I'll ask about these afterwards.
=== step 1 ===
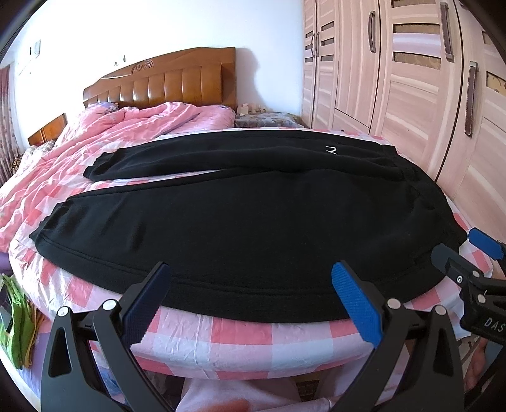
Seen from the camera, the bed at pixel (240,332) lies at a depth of 152 millimetres.
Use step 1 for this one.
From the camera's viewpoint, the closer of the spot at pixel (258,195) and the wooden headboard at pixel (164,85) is the spot at pixel (258,195).
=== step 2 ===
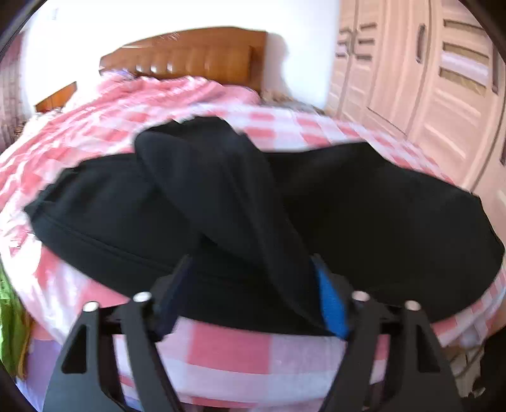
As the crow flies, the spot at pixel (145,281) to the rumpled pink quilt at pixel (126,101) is 1036 millimetres.
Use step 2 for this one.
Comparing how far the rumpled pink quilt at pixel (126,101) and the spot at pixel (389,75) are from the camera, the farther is the rumpled pink quilt at pixel (126,101).
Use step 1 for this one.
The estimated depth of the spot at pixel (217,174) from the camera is 330 millimetres.
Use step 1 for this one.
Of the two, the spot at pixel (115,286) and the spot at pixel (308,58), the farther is the spot at pixel (308,58).
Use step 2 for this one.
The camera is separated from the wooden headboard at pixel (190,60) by 1221 millimetres.
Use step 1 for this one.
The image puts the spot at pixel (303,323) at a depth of 156 millimetres.
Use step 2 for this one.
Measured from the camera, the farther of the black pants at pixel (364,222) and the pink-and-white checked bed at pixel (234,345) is the black pants.
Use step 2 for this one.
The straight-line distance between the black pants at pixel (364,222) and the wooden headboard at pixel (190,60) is 1741 millimetres.
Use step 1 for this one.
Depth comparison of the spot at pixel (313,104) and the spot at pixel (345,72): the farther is the spot at pixel (313,104).
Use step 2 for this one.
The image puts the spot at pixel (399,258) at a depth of 155 millimetres.
